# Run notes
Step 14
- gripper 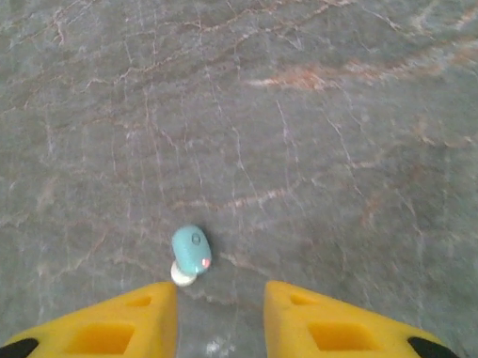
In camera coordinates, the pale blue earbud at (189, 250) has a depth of 16 cm.
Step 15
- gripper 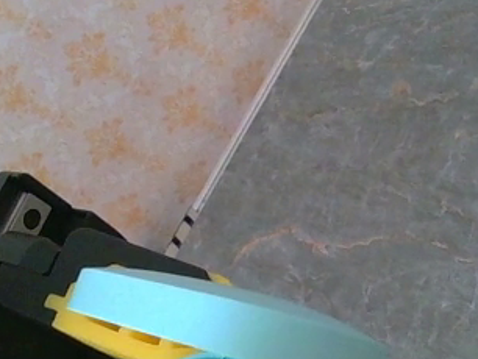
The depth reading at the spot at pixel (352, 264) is 48 cm.
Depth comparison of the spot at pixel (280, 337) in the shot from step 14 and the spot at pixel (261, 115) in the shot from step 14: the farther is the spot at pixel (261, 115) in the shot from step 14.
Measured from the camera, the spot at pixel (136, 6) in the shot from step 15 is 66 cm away.
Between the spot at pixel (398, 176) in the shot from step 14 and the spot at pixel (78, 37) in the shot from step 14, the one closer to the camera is the spot at pixel (398, 176) in the shot from step 14.
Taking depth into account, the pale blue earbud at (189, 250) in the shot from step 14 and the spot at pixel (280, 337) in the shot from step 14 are 9 cm apart.
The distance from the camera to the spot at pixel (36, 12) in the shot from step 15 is 62 cm.
